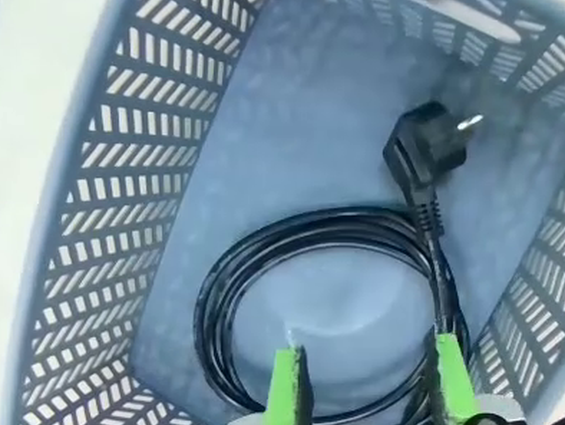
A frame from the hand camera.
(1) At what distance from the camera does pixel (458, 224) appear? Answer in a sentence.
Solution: I'd estimate 28 cm.
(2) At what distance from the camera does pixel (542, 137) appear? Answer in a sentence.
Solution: I'd estimate 26 cm.
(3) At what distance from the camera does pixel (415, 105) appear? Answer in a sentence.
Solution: I'd estimate 28 cm.
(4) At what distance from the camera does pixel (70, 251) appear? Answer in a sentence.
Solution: I'd estimate 24 cm.
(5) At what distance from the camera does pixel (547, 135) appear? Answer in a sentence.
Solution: I'd estimate 26 cm.
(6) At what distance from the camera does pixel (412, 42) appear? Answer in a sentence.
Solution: I'd estimate 28 cm.
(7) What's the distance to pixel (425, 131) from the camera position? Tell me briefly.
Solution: Around 25 cm.
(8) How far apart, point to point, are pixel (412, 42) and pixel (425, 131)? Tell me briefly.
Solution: 6 cm
